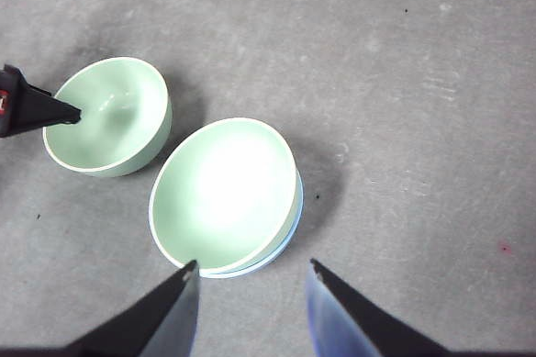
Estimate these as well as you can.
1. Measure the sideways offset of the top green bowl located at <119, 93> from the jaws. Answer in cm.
15.2 centimetres to the left to line up with the top green bowl located at <119, 93>.
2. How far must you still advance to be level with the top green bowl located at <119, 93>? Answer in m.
Around 0.366 metres to go.
